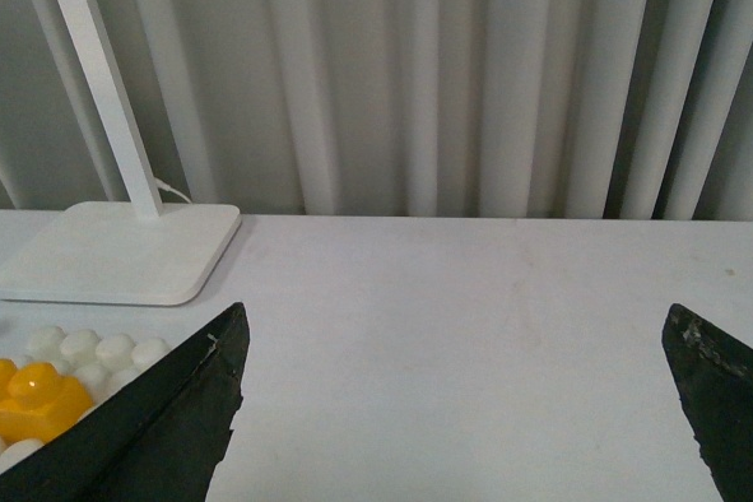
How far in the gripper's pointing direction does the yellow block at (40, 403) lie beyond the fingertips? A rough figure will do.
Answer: 0.14 metres.
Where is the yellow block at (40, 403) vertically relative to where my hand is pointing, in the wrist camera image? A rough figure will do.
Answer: Around 0.20 metres down, I think.
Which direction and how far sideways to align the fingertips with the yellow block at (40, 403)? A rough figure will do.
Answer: My estimate is 0.24 metres left.
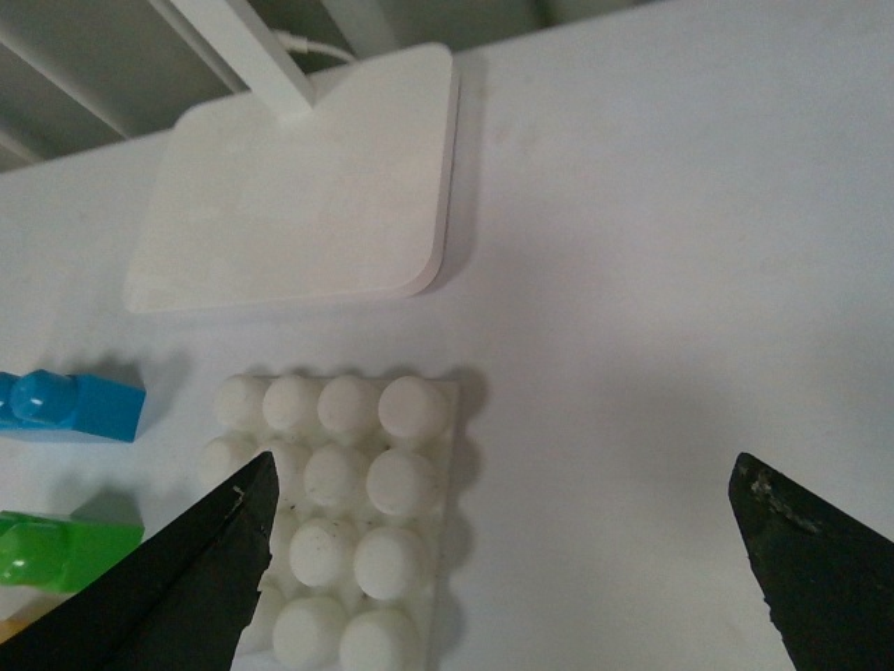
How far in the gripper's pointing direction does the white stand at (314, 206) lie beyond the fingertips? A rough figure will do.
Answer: 0.23 metres.
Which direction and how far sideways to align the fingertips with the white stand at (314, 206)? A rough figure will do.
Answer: My estimate is 0.08 metres left.
